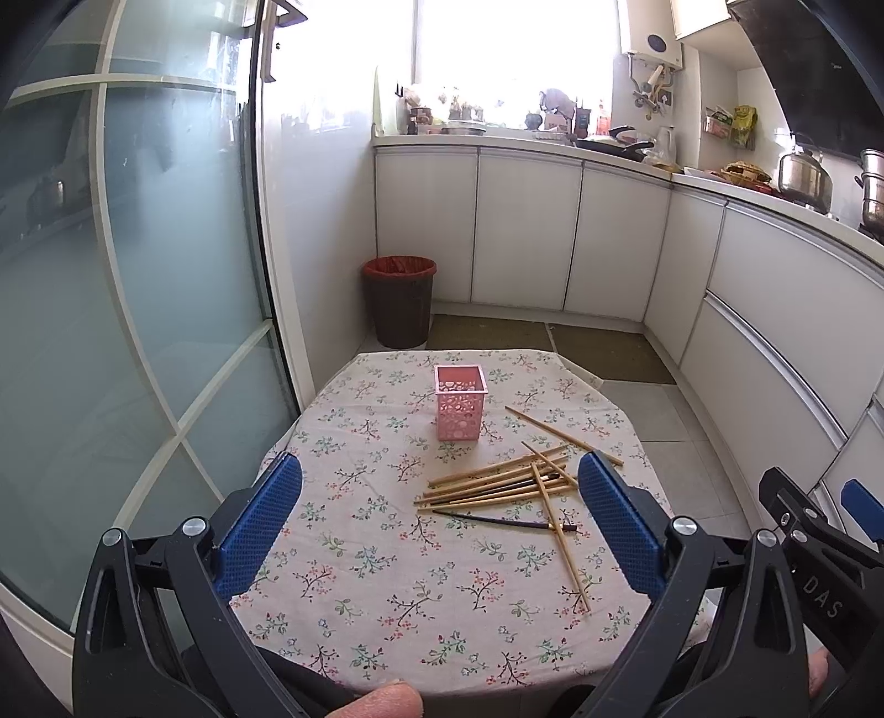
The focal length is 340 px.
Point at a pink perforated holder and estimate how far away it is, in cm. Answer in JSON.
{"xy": [461, 408], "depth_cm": 51.3}
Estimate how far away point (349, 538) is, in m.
0.39
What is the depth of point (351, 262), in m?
1.10
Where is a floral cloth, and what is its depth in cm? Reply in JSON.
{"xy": [353, 530], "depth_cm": 40.1}
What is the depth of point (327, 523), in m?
0.40
